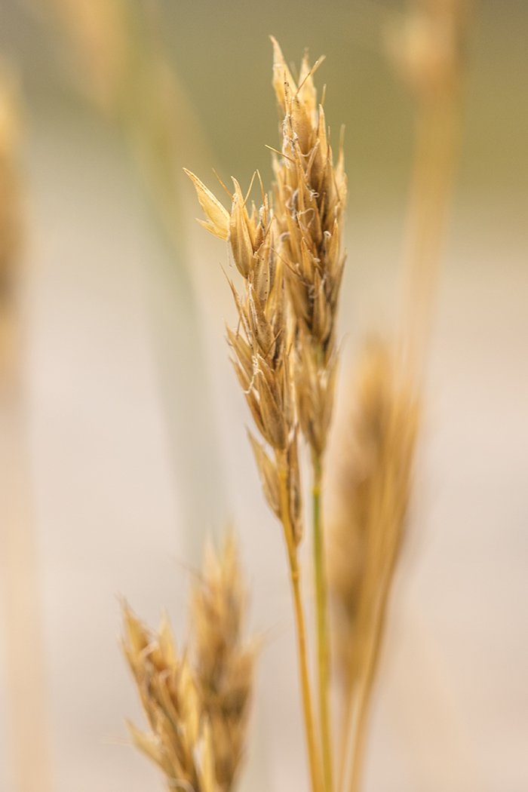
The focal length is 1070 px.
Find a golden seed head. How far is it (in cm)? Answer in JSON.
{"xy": [370, 498], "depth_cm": 14.0}
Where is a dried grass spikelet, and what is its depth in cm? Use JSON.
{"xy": [309, 240], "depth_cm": 9.1}
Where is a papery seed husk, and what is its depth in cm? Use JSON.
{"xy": [271, 414], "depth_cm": 9.1}
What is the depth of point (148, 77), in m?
0.160
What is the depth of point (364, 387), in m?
0.145
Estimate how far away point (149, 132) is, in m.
0.162
